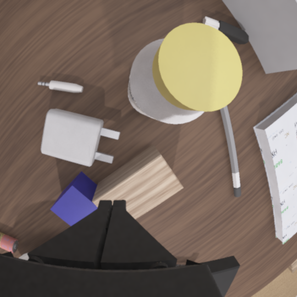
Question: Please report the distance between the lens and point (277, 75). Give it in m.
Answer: About 0.175 metres

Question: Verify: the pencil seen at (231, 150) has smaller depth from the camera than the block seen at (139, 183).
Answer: No

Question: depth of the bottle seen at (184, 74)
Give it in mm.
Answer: About 53 millimetres

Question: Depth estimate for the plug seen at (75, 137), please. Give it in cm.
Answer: About 13.9 centimetres

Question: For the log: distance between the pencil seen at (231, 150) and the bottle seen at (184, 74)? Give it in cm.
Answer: About 14.9 centimetres

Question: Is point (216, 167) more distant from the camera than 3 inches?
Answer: Yes

